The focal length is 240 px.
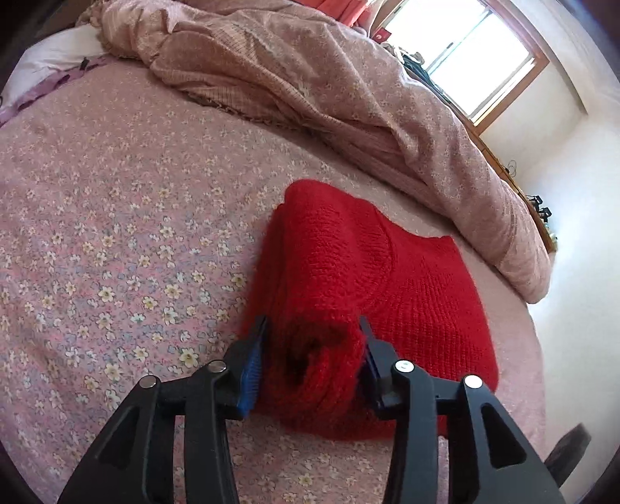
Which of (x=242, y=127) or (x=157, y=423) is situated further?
(x=242, y=127)

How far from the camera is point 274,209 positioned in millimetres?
229

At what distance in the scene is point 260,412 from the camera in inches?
4.96

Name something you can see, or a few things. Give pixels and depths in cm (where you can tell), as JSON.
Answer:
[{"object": "flowered pink bedsheet", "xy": [116, 233], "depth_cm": 13.6}, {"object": "crumpled pink duvet", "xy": [310, 85], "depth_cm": 27.5}, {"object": "red knitted sweater", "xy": [349, 264]}, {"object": "bright window", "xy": [465, 50]}]

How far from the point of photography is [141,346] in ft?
0.37

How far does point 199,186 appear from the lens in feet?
0.66

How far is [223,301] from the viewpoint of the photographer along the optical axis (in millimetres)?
157

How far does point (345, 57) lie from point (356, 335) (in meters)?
0.37

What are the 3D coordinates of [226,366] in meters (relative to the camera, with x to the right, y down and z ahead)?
(-0.030, 0.037, 0.073)

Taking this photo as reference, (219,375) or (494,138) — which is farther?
(494,138)

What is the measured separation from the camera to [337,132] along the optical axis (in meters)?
0.31

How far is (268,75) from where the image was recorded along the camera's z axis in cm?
24.6

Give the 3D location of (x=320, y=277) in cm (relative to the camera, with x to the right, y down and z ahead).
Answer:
(0.4, 0.8, 10.5)

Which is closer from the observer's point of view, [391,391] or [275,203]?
[391,391]

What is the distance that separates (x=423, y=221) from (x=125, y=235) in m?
0.43

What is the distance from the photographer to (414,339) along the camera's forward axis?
13.9 cm

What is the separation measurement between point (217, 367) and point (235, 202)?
0.561 ft

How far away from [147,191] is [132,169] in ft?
0.12
